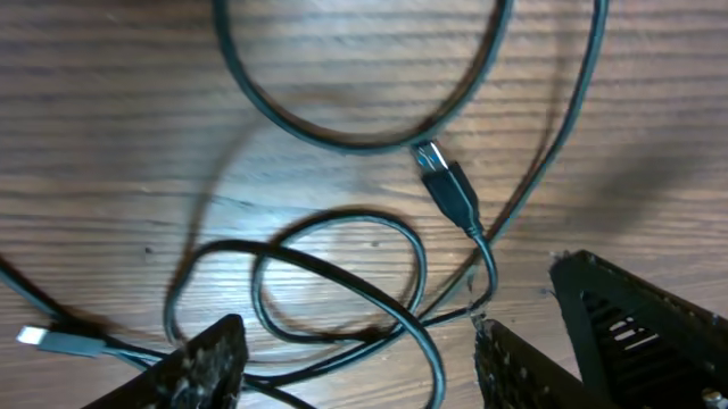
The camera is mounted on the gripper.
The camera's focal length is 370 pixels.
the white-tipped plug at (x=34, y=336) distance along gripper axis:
0.047 meters
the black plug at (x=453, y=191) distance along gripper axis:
0.079 meters
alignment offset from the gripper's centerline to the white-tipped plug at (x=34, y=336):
0.143 meters to the left, 0.050 meters down
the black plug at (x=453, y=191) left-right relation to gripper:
right
